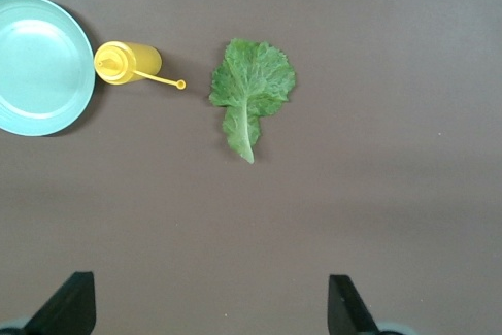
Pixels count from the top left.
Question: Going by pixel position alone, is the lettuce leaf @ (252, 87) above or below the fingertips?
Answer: Above.

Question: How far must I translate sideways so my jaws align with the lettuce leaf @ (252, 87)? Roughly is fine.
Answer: 0.03 m right.

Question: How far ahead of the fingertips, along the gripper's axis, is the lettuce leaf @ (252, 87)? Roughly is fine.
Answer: 0.42 m.

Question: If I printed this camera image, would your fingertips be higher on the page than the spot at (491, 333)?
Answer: Yes.

